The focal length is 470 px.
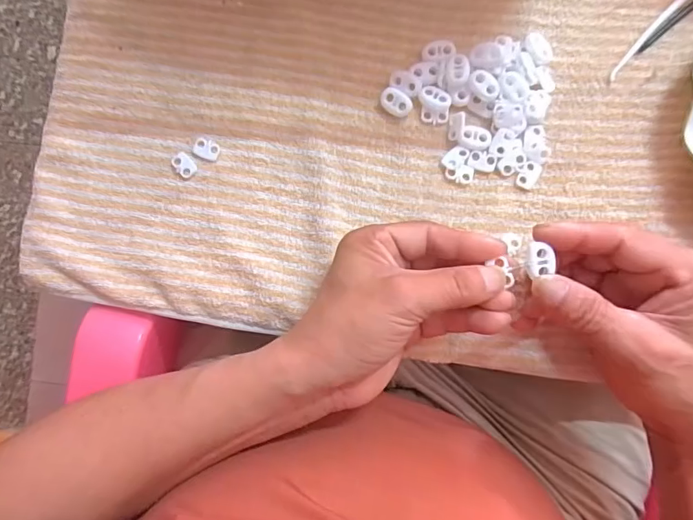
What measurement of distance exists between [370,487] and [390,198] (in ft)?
0.589

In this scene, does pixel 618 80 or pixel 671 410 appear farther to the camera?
pixel 618 80

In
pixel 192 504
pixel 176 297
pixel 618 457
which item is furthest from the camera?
pixel 618 457

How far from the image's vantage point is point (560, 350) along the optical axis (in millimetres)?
323

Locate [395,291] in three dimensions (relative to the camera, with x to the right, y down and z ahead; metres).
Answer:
(0.024, 0.016, 0.240)

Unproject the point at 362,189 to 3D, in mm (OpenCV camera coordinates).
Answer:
(11, -49, 324)

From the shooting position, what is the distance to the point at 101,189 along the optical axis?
0.316 metres

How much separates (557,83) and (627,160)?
0.069m

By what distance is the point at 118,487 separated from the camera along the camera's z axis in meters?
0.256

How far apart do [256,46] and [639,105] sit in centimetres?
26.1

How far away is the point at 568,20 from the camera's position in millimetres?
334

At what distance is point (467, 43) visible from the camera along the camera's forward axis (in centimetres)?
33.0

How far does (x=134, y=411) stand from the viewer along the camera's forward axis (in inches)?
10.20

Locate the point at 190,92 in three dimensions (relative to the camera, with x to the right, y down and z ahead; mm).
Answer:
(-110, -118, 321)

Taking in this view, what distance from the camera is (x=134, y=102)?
12.62 inches

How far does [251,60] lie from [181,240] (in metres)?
0.136

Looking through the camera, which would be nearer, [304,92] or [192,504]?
[192,504]

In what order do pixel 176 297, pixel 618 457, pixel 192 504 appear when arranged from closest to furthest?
pixel 192 504 < pixel 176 297 < pixel 618 457

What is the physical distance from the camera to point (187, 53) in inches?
12.72

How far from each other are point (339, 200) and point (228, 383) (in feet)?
0.467

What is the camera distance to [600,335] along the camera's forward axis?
254 millimetres

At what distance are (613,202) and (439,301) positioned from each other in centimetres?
16.5
